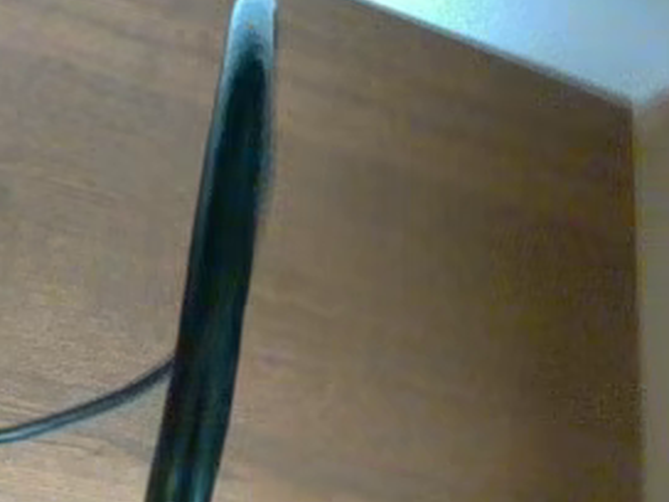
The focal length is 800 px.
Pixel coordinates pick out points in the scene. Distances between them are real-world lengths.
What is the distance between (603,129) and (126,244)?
0.500 meters

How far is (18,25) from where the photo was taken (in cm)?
55.4

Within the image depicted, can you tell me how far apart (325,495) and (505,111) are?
0.392 m

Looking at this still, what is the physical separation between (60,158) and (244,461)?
0.250m

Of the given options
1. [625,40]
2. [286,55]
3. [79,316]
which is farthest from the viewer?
[625,40]

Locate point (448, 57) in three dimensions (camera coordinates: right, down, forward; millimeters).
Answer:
(98, -173, 759)

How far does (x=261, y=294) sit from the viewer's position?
0.596m

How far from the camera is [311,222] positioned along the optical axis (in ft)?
2.087

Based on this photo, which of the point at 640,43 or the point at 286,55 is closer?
the point at 286,55

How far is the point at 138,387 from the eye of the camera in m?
0.527

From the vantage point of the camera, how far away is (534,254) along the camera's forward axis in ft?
2.441

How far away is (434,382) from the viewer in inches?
25.72

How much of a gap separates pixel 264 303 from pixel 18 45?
0.857 feet

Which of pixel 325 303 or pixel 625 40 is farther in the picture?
pixel 625 40

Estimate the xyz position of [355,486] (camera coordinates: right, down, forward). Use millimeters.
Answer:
(13, 171, 593)

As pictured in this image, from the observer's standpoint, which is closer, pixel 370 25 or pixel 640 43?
pixel 370 25

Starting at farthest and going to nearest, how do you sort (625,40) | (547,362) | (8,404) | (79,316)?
1. (625,40)
2. (547,362)
3. (79,316)
4. (8,404)

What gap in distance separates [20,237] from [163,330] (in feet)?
0.388

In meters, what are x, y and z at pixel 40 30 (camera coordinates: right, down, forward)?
(-0.215, -0.163, 0.563)

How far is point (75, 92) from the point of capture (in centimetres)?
56.4

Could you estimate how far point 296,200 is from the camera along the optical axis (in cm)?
63.5

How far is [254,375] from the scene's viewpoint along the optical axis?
1.889ft

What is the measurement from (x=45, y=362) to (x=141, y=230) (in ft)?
0.391
